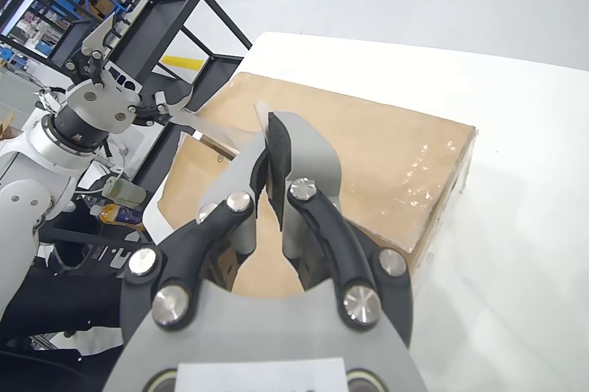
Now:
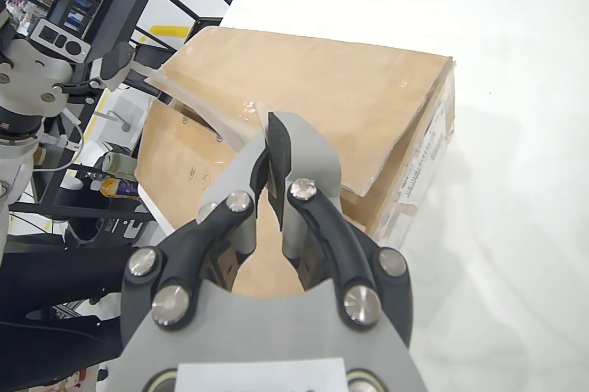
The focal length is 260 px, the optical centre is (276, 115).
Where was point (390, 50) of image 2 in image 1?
[420, 116]
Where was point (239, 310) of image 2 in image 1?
on the gripper
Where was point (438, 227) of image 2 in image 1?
[452, 280]
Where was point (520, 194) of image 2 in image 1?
[528, 251]
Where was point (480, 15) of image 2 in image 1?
[486, 82]
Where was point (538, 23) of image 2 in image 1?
[538, 93]
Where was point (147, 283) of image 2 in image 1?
on the gripper
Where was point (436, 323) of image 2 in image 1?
[451, 376]
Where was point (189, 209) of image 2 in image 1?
hidden
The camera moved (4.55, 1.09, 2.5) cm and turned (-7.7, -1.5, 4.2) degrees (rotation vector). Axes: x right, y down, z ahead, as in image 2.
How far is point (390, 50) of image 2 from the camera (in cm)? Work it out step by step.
Match in image 1: (420, 116)
Lens distortion: small
With the camera's turn undone = (420, 116) rotated by (7.7, 1.5, -4.2) degrees = (429, 69)
Disparity in x = 429 − 390 = 39 px
Pixels from centre = 429 − 276 = 153 px
Depth = (focal length × move right − pixels from centre × move ahead) ÷ disparity = (260 × 4.55 − 153 × 2.5) ÷ 39 = (1183 − 382.5) ÷ 39 = 800.5 ÷ 39 = 20.5 cm
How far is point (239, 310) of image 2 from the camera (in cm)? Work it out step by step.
Match in image 1: it moves with the camera, so can't triangulate
Depth by eye ≈ 5.7 cm
